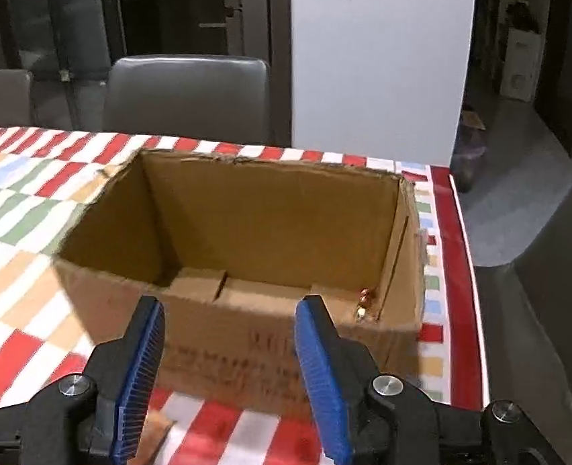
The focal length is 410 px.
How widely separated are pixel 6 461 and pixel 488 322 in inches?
30.09

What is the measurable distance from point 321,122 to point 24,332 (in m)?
1.249

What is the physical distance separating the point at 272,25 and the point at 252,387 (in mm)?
1247

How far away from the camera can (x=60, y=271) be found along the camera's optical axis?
238mm

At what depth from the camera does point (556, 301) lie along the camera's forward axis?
63.5 centimetres

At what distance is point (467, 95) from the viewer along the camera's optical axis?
2.998 meters

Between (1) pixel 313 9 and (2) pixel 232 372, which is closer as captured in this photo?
(2) pixel 232 372

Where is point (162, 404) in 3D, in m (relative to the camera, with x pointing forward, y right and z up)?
(0.318, -0.100, -0.147)

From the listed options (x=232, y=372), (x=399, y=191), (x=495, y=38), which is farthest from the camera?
(x=495, y=38)

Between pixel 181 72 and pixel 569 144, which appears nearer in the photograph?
pixel 181 72

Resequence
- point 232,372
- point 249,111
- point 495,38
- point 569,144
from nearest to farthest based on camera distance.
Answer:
1. point 232,372
2. point 249,111
3. point 569,144
4. point 495,38

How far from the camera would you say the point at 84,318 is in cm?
27.1

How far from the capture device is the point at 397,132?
1396 mm

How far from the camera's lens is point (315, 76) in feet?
4.358

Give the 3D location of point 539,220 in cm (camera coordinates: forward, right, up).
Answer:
(174.1, 123.6, 3.1)

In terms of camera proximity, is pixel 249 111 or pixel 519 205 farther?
pixel 519 205

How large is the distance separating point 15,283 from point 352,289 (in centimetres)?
37.8

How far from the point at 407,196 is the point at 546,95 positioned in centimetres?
326.7

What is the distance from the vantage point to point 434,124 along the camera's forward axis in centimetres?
134.7

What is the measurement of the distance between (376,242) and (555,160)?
253.6 centimetres

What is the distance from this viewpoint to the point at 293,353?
0.236 meters

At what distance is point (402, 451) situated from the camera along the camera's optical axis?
6.6cm

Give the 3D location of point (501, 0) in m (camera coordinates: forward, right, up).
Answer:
(2.783, 1.917, 1.884)
